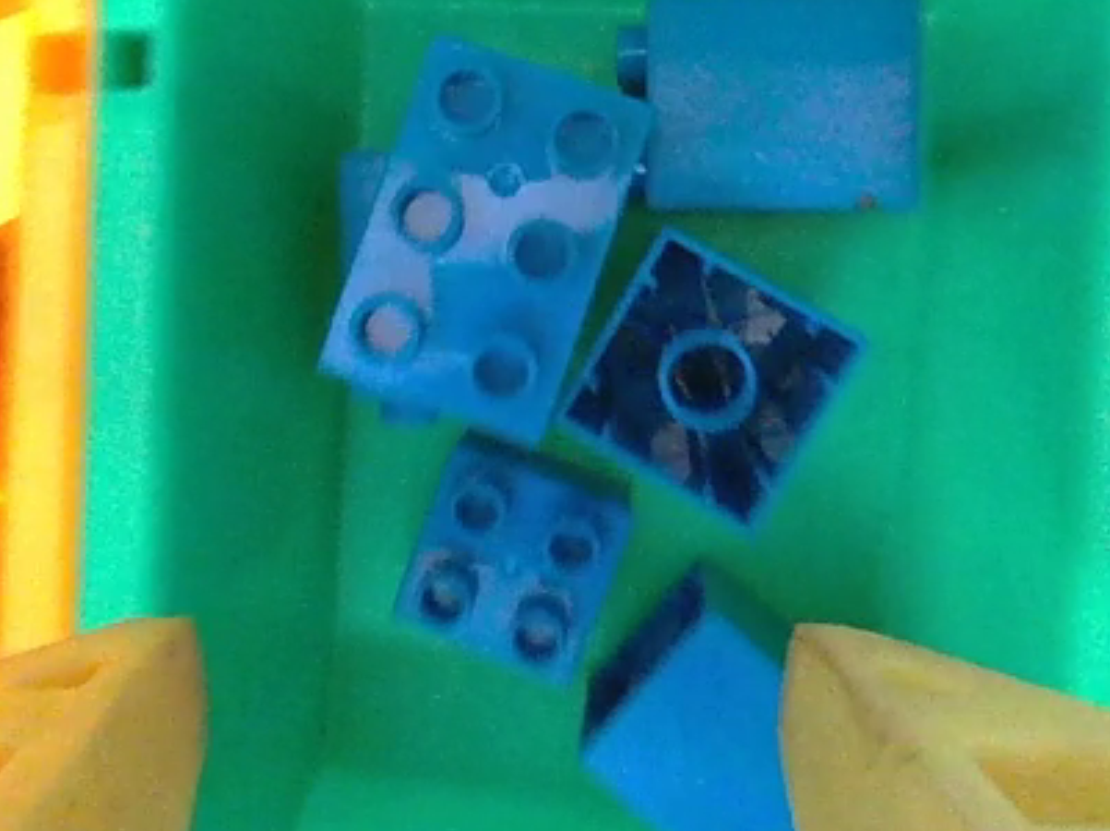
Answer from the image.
estimated width of the chunky square blue plastic brick seen at (494, 217): 1.2 in
the blue lego seen at (710, 380) width, estimated: 1.2 in
length estimate for the chunky square blue plastic brick seen at (494, 217): 1.9 in
